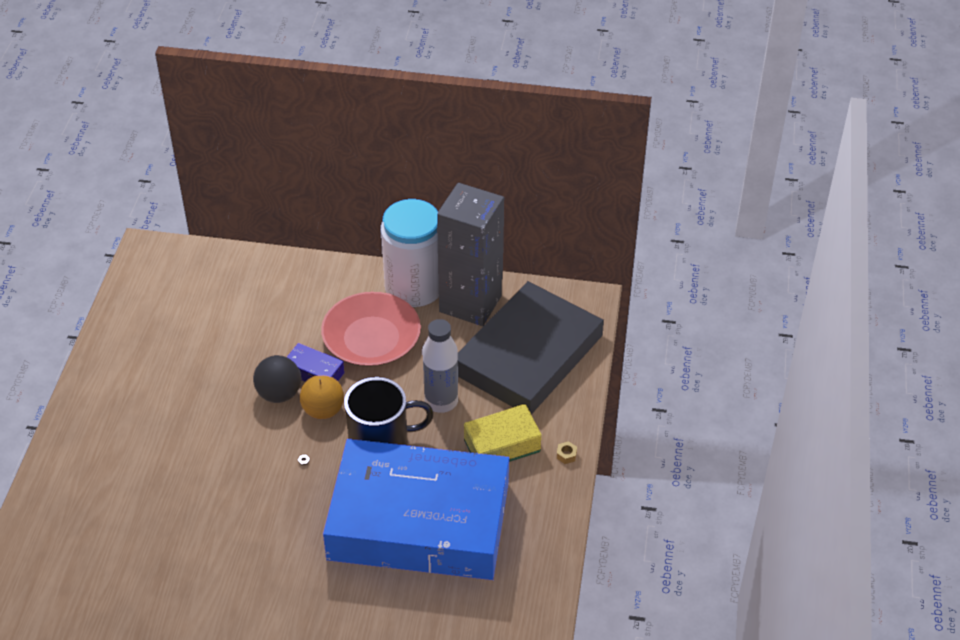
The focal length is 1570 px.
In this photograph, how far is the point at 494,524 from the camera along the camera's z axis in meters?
1.988

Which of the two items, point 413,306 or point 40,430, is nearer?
point 40,430

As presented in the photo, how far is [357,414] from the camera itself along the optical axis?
2.148m

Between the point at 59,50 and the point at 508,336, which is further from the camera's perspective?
the point at 59,50

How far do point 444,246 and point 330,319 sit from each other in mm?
208

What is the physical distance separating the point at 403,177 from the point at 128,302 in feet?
1.740

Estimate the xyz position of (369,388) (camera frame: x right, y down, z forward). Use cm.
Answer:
(-14.9, 9.3, 212.5)

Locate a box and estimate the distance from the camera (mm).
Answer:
(528, 347), 2222 mm

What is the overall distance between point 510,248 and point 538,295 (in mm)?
416

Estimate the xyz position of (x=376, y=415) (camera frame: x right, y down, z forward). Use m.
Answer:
(-0.143, 0.132, 2.169)

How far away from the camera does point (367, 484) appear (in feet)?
6.661

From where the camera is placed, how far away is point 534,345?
222.5 centimetres

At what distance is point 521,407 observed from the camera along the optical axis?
7.037ft

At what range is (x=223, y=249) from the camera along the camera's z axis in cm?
240.4

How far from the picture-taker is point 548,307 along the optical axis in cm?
227.5

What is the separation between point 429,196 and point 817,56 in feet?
5.733

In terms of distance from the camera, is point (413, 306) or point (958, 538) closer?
point (413, 306)

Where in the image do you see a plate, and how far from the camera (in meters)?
[370, 328], 2.289 meters

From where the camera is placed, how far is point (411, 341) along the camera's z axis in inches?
88.58
